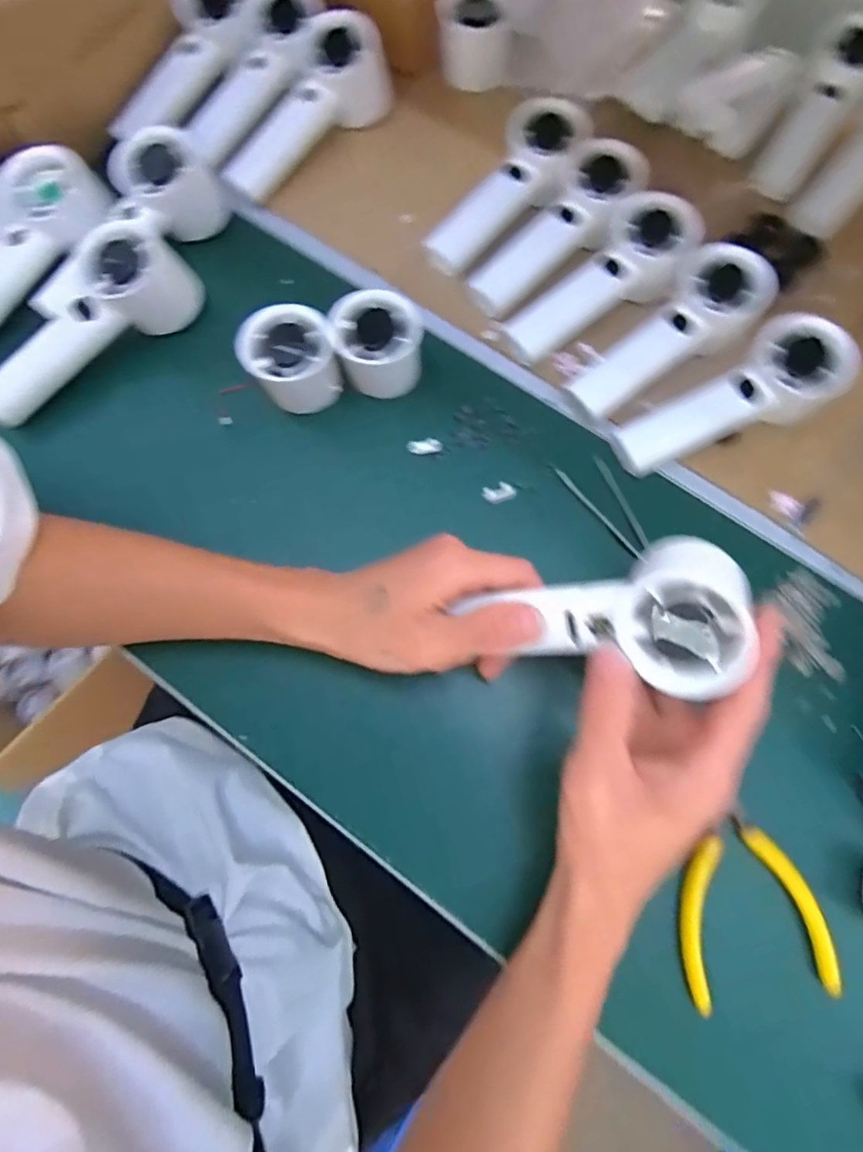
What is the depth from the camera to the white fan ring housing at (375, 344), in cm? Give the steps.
Edge pixels: (375, 288), (375, 399)
Real span across the line of sight ≈ 7.7 cm
Span in the image = 399 - 288 = 111 px
Focal length ≈ 580 px
Depth = focal length · real span / span in the image = 580 · 7.7 / 111 = 40.2 cm
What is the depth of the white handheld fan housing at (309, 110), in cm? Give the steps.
Edge pixels: (367, 17), (255, 204)
Real span across the line of sight ≈ 17.6 cm
Span in the image = √((367 - 255)² + (204 - 17)²) = 218 px
Depth = focal length · real span / span in the image = 580 · 17.6 / 218 = 46.8 cm
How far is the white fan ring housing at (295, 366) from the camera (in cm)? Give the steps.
Edge pixels: (288, 304), (288, 413)
Real span across the line of sight ≈ 7.5 cm
Span in the image = 413 - 304 = 109 px
Depth = focal length · real span / span in the image = 580 · 7.5 / 109 = 39.9 cm
